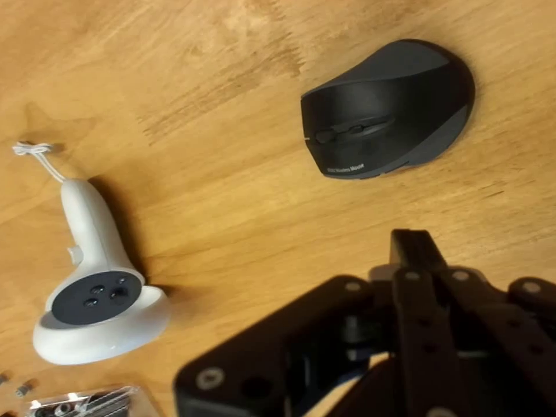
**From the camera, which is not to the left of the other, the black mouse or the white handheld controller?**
the black mouse

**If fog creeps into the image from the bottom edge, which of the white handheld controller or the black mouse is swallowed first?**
the white handheld controller

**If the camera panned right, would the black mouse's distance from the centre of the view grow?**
no

